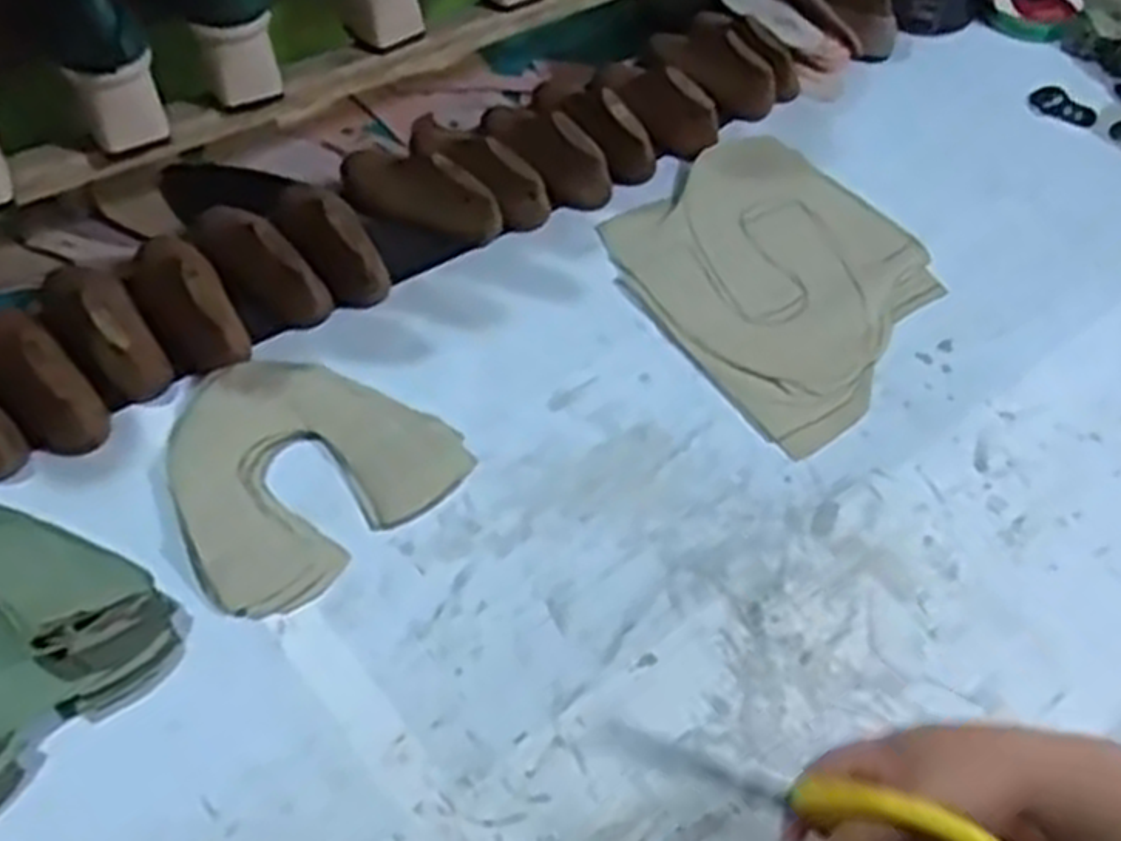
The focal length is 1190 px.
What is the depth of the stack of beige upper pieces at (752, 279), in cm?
90.7
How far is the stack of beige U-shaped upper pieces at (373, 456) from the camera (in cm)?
76.1
